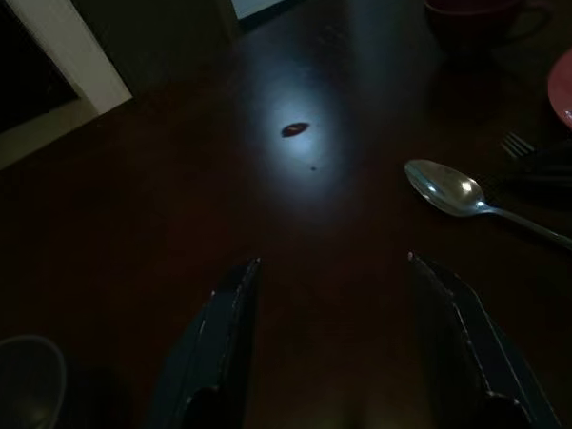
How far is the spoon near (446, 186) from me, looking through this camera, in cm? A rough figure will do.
29
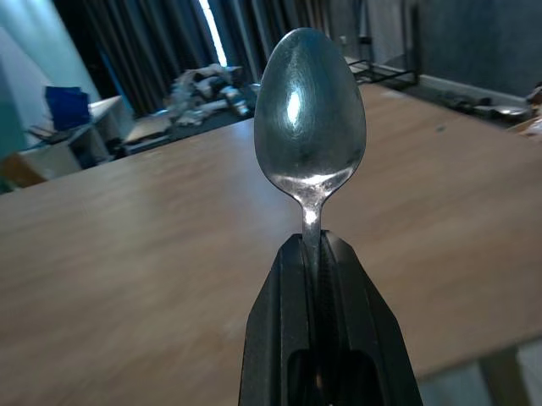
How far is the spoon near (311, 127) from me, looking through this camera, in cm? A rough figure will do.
12
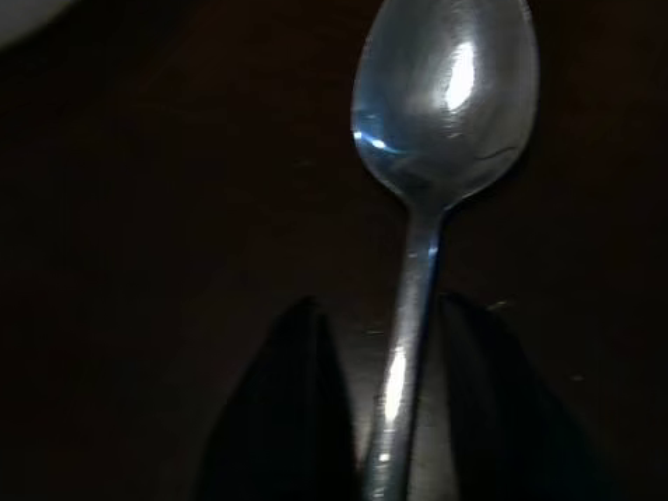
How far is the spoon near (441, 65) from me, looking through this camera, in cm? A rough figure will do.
12
